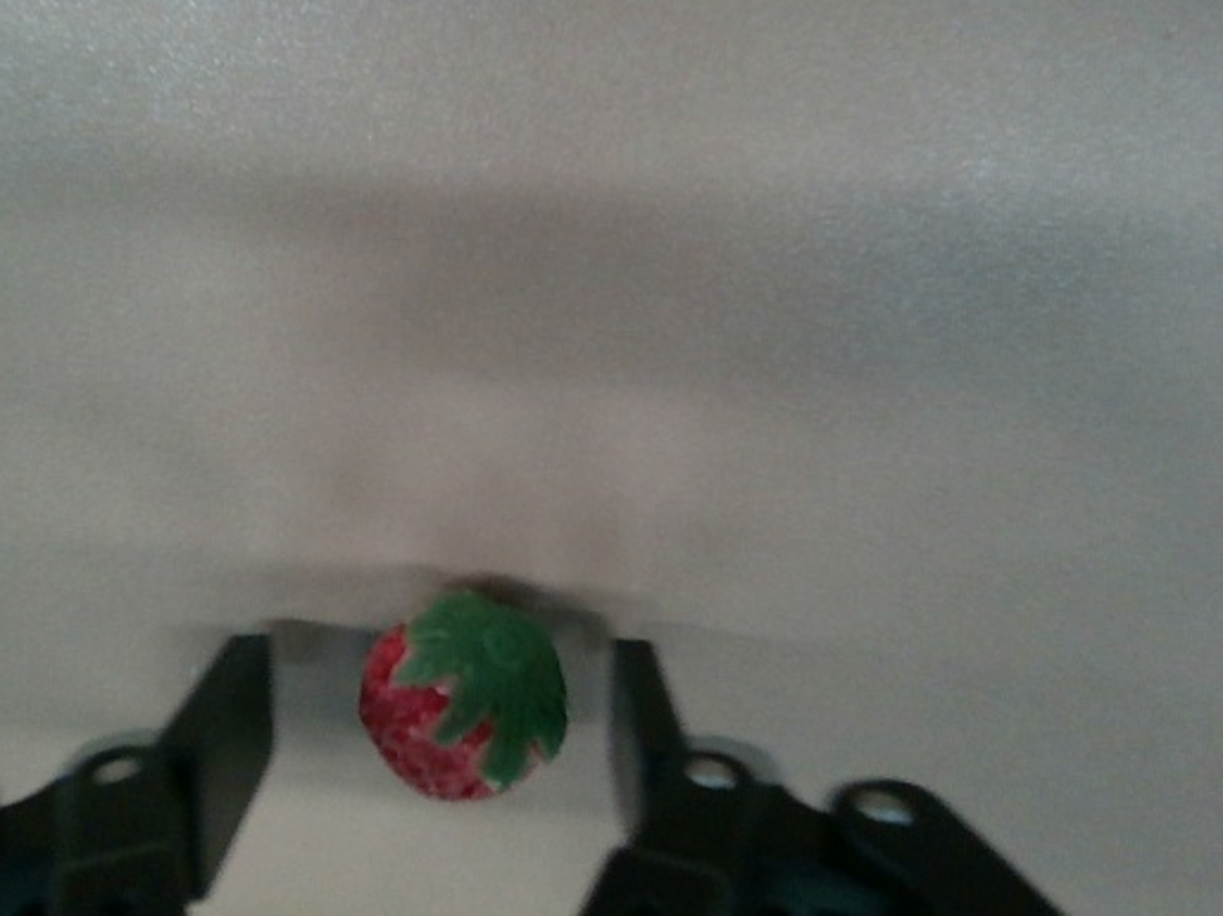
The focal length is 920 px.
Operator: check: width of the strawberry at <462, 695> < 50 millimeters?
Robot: Yes.
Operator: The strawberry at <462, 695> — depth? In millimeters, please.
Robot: 135
